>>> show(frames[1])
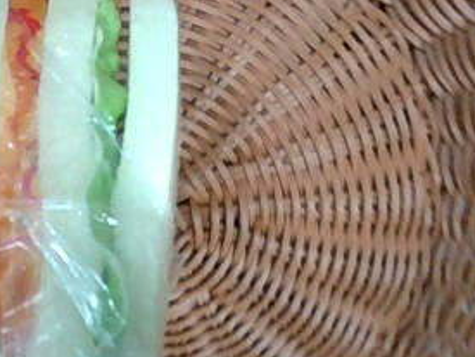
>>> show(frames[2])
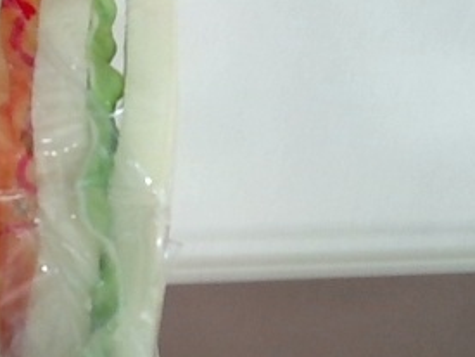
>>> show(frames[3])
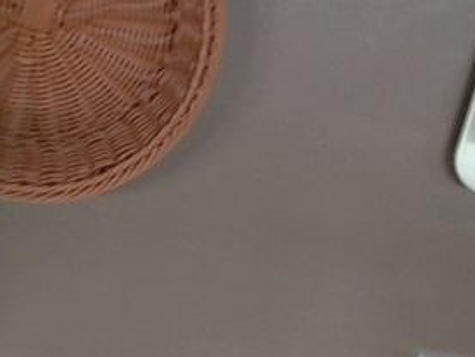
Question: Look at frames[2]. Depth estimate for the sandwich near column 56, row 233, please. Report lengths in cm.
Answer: 12.9 cm.

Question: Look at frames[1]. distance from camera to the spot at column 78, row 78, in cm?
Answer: 14.2 cm from the camera.

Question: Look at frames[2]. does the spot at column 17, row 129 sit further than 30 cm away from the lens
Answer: no

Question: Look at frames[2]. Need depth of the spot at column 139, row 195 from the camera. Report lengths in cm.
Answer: 13.5 cm, roughly.

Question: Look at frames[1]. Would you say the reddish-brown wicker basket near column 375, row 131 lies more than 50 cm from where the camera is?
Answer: no

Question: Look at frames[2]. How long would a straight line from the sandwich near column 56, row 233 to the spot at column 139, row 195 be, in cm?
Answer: About 1.8 cm.

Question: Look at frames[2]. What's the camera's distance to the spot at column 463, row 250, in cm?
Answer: It's 36.0 cm away.

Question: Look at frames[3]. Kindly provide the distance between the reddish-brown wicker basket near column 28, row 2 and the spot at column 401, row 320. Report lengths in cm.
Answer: My estimate is 45.5 cm.

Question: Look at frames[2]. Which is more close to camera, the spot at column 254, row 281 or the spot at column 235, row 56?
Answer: The spot at column 235, row 56 is closest.

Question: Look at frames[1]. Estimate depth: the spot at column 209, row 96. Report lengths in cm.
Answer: It's 23.3 cm away.

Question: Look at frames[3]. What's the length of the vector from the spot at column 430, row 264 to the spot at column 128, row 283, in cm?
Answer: Approximately 28.4 cm.

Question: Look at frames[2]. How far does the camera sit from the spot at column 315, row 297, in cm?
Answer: 35.1 cm or so.

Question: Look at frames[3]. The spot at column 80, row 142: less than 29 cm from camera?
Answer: no

